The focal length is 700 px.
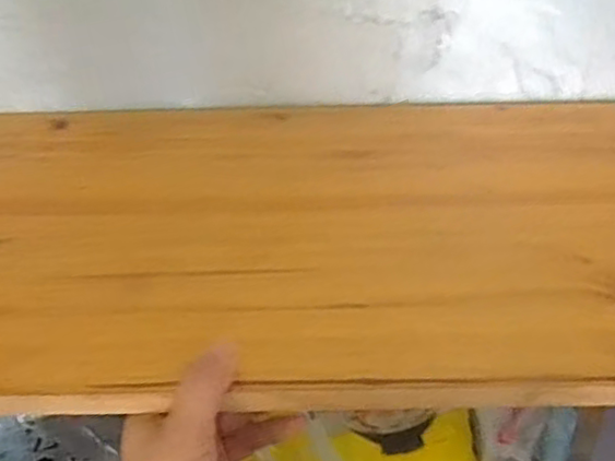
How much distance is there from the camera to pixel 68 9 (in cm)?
57.0

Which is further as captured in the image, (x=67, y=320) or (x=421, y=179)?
(x=421, y=179)

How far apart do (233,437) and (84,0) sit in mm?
373

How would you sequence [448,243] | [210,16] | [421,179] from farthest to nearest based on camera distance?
1. [210,16]
2. [421,179]
3. [448,243]

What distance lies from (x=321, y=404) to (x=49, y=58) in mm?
399

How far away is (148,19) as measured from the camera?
1.892 feet

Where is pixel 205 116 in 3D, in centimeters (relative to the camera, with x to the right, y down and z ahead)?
(-8.4, -9.3, 59.1)

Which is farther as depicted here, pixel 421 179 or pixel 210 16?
pixel 210 16

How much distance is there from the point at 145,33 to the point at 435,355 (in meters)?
0.375

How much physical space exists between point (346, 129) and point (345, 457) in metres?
0.280

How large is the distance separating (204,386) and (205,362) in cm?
1.2

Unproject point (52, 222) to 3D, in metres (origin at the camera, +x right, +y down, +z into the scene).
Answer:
(-0.167, -0.004, 0.463)

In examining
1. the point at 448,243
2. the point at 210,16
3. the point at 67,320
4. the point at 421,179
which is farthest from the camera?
the point at 210,16

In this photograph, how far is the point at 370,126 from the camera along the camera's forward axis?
56.7cm

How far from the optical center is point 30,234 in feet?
1.490

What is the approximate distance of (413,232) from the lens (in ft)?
1.470

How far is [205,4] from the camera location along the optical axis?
0.574 meters

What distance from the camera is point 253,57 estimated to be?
1.955 ft

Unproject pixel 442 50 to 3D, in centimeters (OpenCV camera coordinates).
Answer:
(11.2, -14.7, 59.0)

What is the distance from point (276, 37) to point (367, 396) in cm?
34.8

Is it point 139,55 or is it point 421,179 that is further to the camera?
point 139,55

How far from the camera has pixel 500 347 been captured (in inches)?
14.02

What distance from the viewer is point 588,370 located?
34.0cm
